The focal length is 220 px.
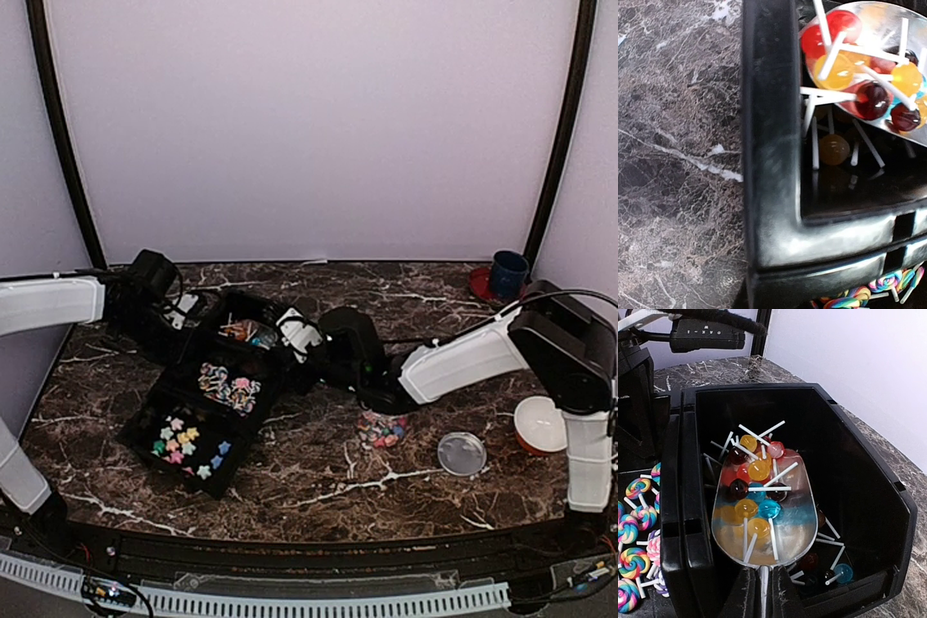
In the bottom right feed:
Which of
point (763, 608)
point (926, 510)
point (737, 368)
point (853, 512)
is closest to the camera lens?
point (763, 608)

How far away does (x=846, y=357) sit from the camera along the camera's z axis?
0.45m

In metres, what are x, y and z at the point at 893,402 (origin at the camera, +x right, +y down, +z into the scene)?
(0.255, -0.127, 0.405)

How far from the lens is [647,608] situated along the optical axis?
110 mm

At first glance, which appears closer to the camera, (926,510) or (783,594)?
(783,594)

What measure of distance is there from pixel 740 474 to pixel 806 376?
47.3 centimetres

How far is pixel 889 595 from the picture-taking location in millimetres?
107

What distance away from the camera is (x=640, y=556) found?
12.8cm

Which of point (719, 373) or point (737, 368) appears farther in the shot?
point (737, 368)

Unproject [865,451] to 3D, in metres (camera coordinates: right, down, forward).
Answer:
(0.062, -0.008, 0.138)

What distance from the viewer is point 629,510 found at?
6.15 inches

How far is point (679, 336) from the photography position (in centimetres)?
12.0

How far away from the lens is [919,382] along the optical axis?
13.61 inches

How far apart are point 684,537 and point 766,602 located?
41 mm

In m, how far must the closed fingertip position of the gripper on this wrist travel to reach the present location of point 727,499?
0.07

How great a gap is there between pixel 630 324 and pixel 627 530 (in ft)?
0.47

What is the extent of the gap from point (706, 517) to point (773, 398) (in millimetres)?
126

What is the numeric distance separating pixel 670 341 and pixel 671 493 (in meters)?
0.10

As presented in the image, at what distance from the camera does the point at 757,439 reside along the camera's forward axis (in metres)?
0.19

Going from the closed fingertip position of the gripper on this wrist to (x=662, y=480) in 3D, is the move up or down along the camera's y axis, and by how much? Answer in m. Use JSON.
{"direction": "up", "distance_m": 0.044}

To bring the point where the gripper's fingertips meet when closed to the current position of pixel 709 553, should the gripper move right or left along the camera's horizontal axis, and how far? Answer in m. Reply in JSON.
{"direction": "left", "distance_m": 0.020}

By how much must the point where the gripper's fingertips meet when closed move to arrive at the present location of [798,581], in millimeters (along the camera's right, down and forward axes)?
(24, 34, 51)

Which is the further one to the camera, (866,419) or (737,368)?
(737,368)

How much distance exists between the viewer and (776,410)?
0.637ft

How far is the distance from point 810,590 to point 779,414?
0.15 m

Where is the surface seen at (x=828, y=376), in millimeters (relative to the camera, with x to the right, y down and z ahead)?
(141, -214, 507)

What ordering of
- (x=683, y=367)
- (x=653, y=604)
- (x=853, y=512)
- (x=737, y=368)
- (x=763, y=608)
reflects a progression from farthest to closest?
(x=737, y=368), (x=683, y=367), (x=853, y=512), (x=653, y=604), (x=763, y=608)
